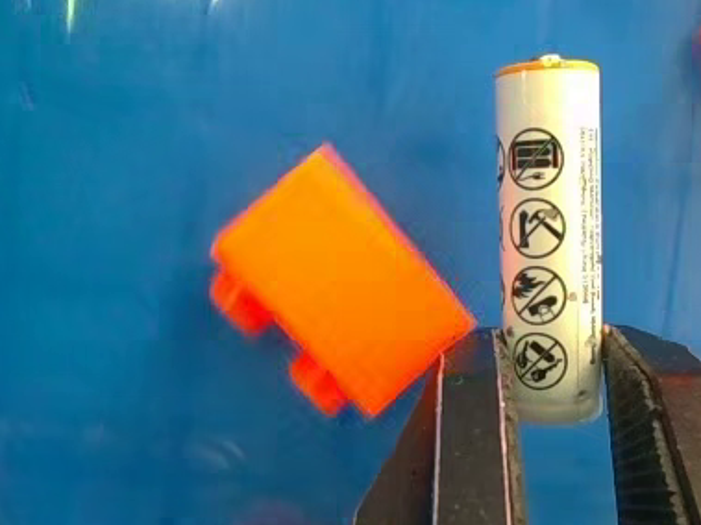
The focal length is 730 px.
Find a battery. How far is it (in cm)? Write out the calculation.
Pixel: (548, 97)
Opposite edges: (546, 56), (555, 422)
Size in the image = sqrt((555 - 546)^2 + (422 - 56)^2) = 366 px
True size ≈ 4.9 cm
Distance = focal length * true size / size in the image = 730 * 4.9 / 366 = 9.8 cm
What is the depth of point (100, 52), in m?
0.118
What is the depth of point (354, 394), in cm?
10.8
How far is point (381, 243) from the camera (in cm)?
10.9
